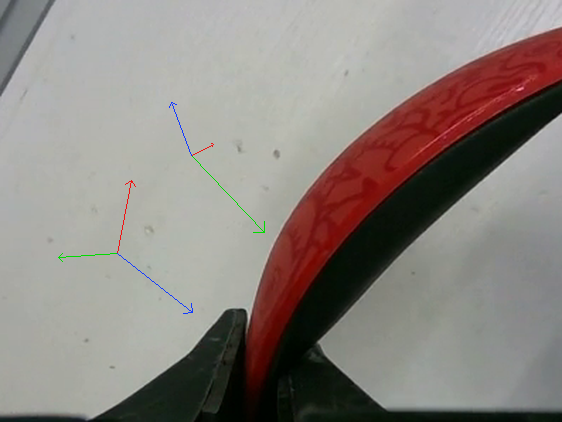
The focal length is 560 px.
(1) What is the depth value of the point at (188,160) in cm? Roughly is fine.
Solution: 40 centimetres
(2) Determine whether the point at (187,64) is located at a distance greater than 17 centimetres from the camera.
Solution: Yes
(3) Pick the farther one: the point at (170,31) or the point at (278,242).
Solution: The point at (170,31)
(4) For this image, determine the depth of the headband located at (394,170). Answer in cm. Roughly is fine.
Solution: 9 centimetres
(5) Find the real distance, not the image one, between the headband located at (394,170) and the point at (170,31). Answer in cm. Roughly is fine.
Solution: 35 centimetres
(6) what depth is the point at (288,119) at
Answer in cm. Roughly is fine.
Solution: 38 centimetres
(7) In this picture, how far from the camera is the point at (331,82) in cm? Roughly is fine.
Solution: 38 centimetres
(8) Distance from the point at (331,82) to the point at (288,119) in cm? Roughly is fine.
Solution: 4 centimetres
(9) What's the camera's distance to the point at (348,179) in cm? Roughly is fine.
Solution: 10 centimetres
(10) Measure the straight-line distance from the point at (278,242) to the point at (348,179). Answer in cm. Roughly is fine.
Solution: 2 centimetres
